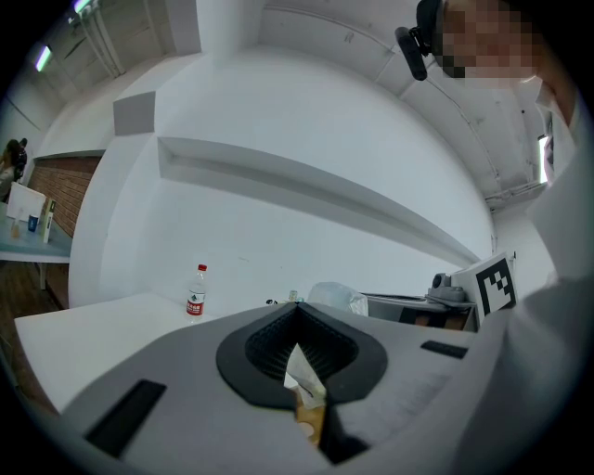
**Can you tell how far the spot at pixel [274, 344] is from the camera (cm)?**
7.7

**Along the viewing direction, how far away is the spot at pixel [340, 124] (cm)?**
63.1

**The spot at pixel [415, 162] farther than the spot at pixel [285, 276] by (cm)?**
12.1

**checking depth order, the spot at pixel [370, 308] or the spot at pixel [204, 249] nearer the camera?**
spot at pixel [370, 308]

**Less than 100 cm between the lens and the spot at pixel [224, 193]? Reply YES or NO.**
YES.

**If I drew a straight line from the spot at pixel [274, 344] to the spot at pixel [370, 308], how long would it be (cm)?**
10.8

